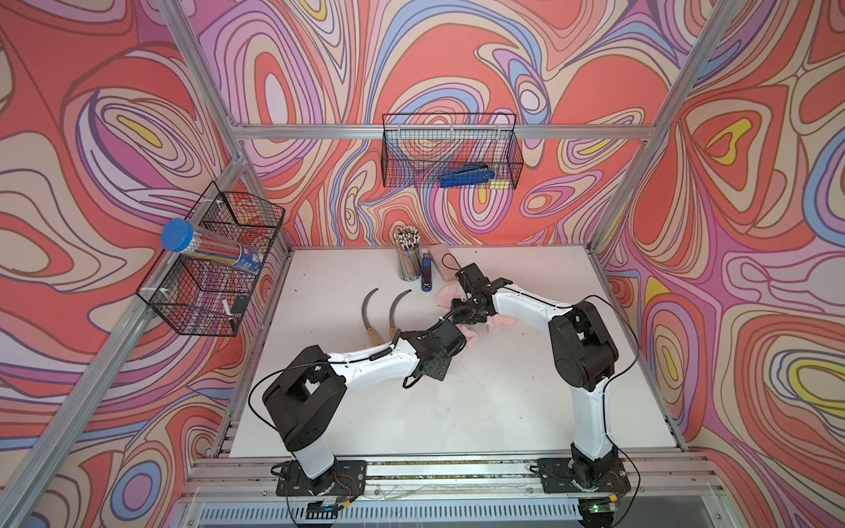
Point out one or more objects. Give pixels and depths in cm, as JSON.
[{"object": "blue cap pencil tube", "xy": [221, 249], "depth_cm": 70.6}, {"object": "blue stapler", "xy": [426, 259], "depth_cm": 115.2}, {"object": "cup of coloured pencils", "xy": [409, 266], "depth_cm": 107.6}, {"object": "aluminium front rail", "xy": [253, 477], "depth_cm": 76.0}]
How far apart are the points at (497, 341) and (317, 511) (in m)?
0.623
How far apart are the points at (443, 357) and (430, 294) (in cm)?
33.8
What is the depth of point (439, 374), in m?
0.787
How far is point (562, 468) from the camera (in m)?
0.756
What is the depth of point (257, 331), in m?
1.058
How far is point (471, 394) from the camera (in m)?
0.879
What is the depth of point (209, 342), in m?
0.845
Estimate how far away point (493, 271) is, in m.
1.154
